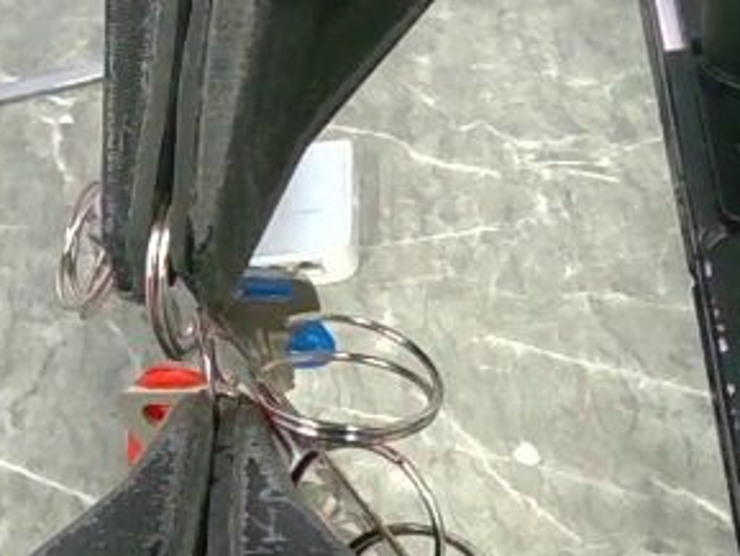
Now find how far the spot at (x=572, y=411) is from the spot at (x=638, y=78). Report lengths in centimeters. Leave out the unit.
19.1
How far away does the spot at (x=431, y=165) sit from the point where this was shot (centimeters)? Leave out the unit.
54.7
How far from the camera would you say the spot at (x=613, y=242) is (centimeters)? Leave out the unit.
50.0
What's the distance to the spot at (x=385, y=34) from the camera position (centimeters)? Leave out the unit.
15.8
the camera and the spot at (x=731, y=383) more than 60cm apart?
No
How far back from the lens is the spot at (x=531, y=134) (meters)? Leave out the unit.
0.548
